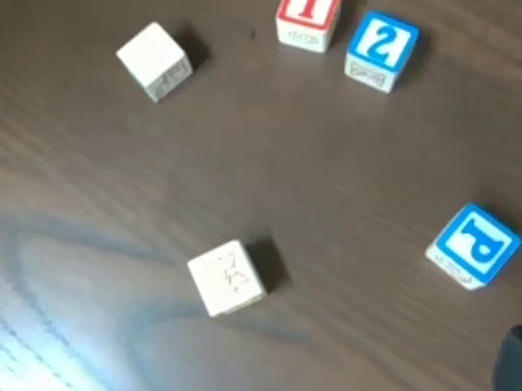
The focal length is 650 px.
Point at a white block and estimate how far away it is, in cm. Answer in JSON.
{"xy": [226, 278], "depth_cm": 33.2}
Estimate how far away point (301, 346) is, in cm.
34.3
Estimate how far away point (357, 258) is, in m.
0.350
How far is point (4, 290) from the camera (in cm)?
38.6
